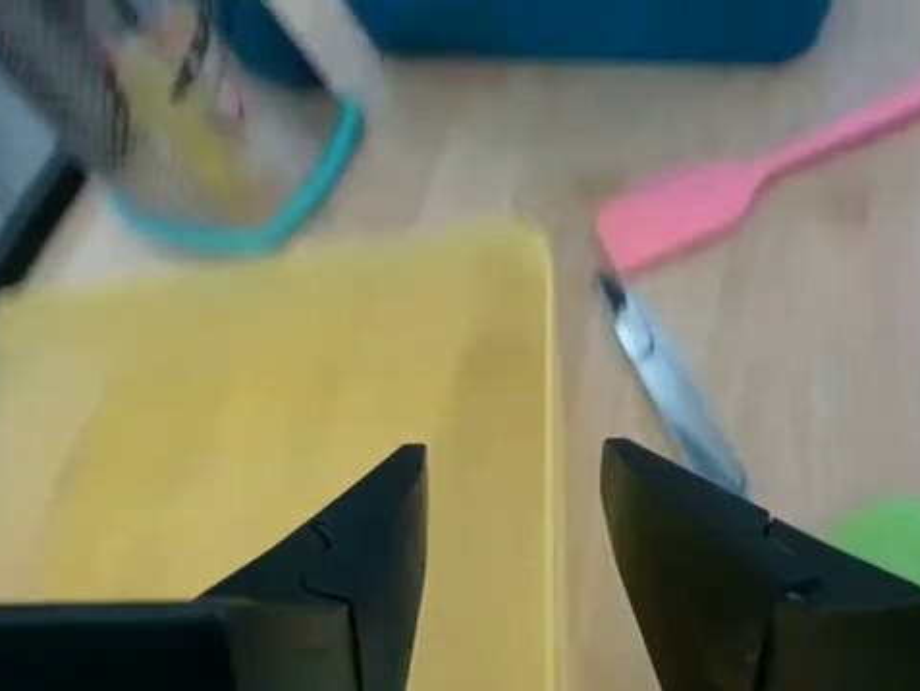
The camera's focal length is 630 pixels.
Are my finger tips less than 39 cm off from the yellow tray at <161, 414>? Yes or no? Yes
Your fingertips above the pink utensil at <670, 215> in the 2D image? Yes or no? No.
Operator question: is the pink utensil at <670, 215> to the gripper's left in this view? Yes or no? No
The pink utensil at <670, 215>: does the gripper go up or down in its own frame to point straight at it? The gripper should go up.
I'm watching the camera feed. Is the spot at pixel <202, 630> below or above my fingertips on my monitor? In the photo, the spot at pixel <202, 630> is below the fingertips.
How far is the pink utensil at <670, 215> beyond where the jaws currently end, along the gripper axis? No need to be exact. About 16 cm along the axis.
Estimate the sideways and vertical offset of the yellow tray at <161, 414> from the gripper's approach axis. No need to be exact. The gripper should go 15 cm to the left and 7 cm down.
